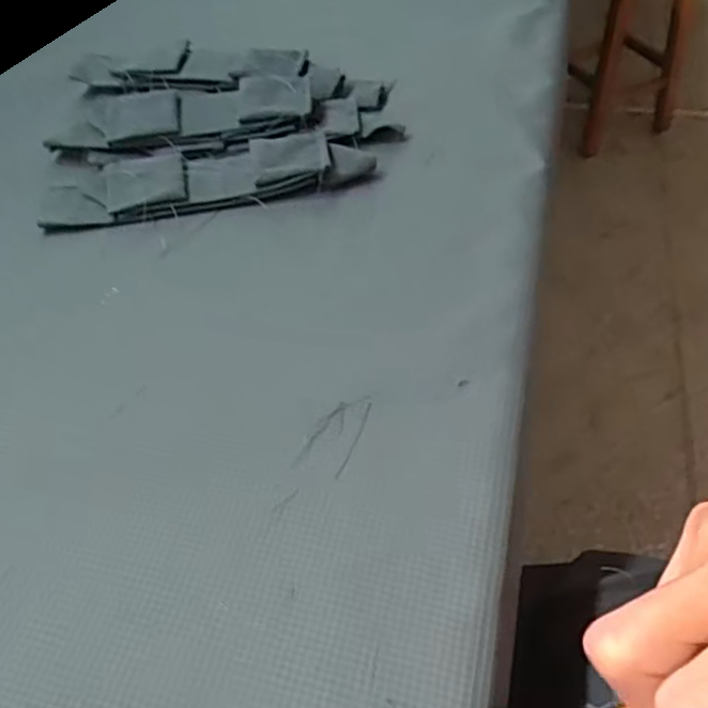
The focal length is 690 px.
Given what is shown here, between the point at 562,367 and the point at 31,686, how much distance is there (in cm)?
117.5

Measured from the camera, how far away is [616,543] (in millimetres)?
1124

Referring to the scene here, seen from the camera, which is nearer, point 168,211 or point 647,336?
point 168,211

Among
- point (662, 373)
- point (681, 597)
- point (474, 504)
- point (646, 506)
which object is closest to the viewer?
point (681, 597)

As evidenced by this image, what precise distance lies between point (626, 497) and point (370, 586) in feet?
3.37

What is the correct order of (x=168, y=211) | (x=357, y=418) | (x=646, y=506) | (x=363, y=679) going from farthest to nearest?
(x=646, y=506), (x=168, y=211), (x=357, y=418), (x=363, y=679)

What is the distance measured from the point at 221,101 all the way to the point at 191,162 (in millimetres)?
89

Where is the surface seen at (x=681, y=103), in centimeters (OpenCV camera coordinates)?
(87.6, -67.0, 184.9)

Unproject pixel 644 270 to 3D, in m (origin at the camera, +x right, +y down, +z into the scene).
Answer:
(0.620, -0.179, 1.478)

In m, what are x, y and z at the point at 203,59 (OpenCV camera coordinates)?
(-0.127, -0.250, 0.587)

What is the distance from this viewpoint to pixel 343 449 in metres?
0.33

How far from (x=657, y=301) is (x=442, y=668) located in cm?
133.5

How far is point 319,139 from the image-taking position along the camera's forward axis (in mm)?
500

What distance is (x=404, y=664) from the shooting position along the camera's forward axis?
0.26m

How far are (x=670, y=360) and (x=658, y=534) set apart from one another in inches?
15.50

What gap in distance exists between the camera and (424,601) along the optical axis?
11.02 inches

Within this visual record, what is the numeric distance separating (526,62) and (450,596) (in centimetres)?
61.5

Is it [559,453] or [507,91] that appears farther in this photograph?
[559,453]

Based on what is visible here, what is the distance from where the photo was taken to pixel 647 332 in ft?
4.58

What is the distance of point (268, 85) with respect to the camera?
53.8cm

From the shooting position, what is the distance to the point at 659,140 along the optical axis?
1.96 meters

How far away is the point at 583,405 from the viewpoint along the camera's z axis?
4.284 ft

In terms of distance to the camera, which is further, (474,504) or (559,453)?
(559,453)
